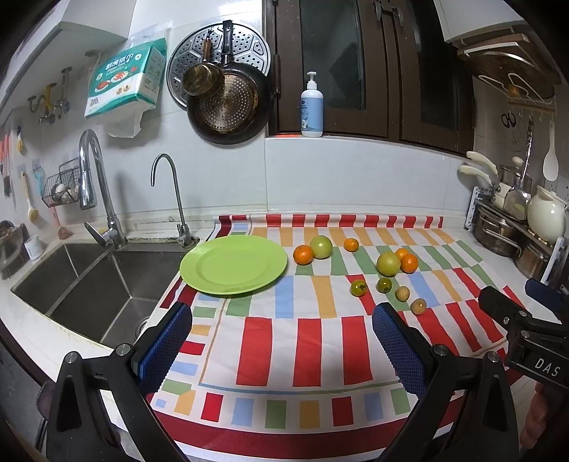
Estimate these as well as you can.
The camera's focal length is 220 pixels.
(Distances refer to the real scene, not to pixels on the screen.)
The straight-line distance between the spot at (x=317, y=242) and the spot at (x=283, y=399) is 320 millimetres.
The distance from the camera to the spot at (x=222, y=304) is 347 millimetres.
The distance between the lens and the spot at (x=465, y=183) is 543 millimetres.
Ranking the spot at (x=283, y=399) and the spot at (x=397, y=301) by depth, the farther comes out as the spot at (x=397, y=301).
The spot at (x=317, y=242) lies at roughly 458 millimetres from the camera.
